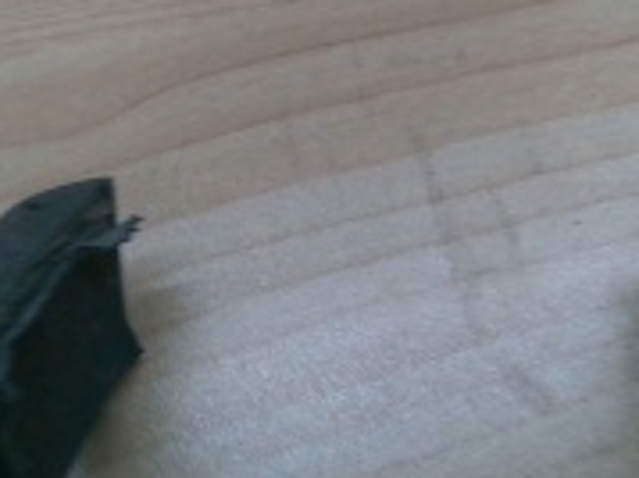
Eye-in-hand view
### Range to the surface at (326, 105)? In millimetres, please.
118 millimetres

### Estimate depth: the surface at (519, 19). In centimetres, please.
12.6 centimetres

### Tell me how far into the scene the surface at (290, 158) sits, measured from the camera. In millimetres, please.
114 millimetres

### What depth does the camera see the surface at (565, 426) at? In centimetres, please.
10.0 centimetres

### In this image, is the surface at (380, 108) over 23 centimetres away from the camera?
No

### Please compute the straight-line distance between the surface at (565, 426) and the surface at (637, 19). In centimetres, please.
7.0 centimetres

